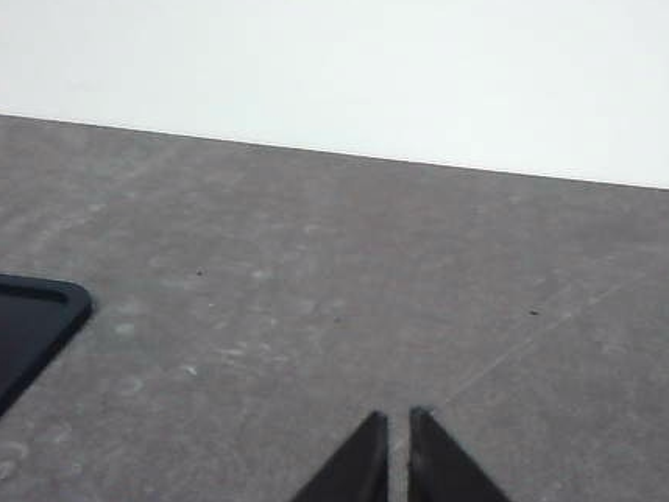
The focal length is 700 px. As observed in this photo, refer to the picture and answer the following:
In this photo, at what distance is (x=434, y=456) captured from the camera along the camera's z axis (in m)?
0.103

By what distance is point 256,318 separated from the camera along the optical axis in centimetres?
43.7

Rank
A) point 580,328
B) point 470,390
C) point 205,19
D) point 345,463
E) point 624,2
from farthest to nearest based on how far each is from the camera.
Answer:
point 205,19 > point 624,2 > point 580,328 > point 470,390 > point 345,463

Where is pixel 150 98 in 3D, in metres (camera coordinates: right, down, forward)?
(-0.188, -0.156, 0.751)

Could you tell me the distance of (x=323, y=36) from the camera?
0.693 m

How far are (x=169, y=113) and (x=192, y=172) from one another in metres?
0.125

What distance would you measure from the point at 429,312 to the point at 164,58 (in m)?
0.429

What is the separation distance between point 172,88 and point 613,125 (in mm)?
446

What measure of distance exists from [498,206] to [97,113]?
43.0 centimetres

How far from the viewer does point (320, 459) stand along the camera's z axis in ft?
1.077

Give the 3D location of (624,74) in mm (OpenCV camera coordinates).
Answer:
(277, -169, 658)

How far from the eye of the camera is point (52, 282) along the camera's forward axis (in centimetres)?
44.7

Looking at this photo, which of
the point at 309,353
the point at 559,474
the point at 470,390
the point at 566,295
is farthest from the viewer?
the point at 566,295

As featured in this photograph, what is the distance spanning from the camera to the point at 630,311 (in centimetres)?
46.9

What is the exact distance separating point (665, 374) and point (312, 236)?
272 millimetres

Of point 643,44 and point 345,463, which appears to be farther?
point 643,44

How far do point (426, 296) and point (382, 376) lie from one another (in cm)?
10.0

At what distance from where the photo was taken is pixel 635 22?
2.090ft

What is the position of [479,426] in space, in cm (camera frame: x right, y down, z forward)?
(7.4, 9.0, 35.3)

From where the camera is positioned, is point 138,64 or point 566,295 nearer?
point 566,295

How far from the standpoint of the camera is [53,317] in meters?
0.420

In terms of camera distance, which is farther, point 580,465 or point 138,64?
point 138,64

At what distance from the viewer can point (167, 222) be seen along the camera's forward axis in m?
0.559
